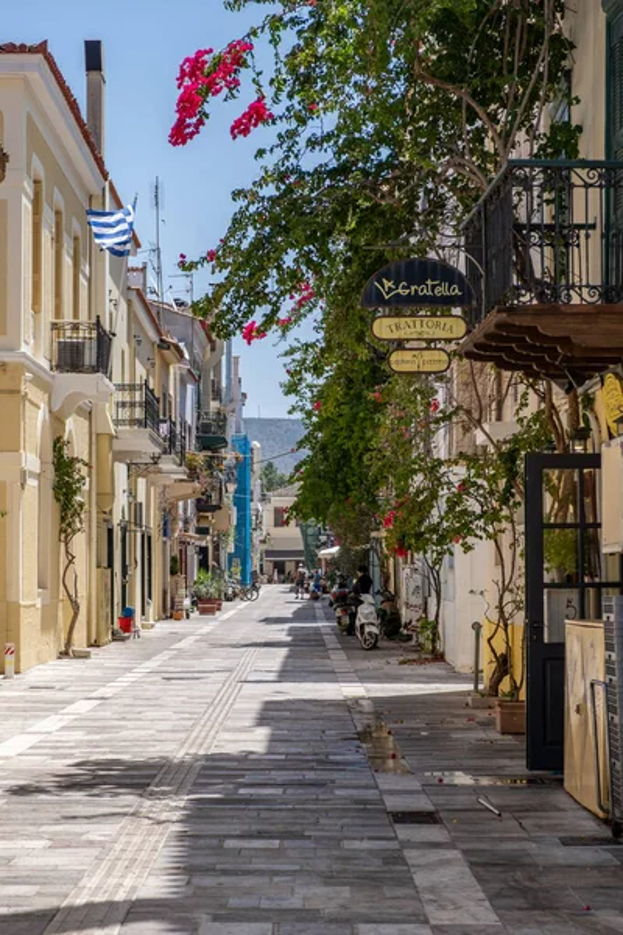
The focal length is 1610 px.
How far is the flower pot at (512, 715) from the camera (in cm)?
1568.0
